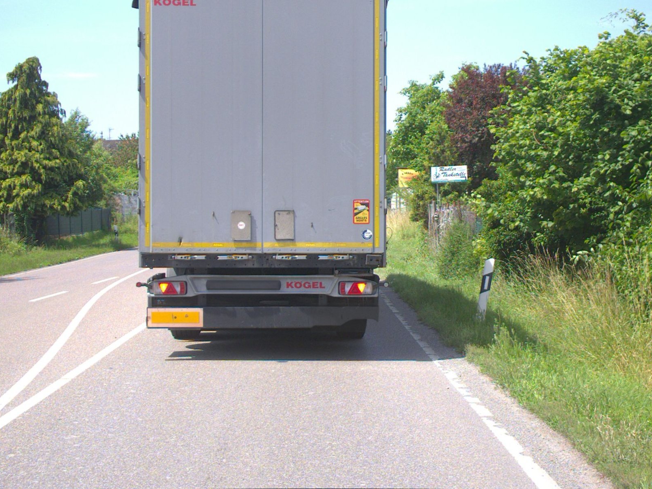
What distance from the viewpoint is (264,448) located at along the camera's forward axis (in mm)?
9059

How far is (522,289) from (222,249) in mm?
10045

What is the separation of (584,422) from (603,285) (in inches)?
401

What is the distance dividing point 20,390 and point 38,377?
1.10 meters

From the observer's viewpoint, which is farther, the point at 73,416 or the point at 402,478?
the point at 73,416

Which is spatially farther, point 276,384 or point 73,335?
point 73,335

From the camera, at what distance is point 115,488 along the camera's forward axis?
7742 millimetres

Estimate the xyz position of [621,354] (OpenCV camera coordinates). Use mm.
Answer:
(3258, 1203, 15413)

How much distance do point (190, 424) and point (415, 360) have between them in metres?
4.99

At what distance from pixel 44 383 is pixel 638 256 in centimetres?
831

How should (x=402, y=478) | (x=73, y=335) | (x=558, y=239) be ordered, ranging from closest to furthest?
1. (x=402, y=478)
2. (x=73, y=335)
3. (x=558, y=239)

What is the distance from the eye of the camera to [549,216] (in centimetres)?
2357

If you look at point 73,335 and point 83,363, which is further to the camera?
point 73,335

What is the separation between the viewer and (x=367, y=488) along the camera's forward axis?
7.79 metres

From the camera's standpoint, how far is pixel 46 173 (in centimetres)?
5487

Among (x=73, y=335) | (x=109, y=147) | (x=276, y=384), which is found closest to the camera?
(x=276, y=384)

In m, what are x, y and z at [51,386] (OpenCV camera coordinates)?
(-2.44, 1.25, 12.38)

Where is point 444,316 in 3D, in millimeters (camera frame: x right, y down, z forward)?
(1643, 986, 19373)

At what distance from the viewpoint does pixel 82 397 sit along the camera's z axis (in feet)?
38.4

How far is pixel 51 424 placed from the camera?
33.1ft

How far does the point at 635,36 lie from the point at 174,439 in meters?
17.3

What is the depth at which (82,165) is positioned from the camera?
55.7 m

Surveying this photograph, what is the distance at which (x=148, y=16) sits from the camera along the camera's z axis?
44.5 feet
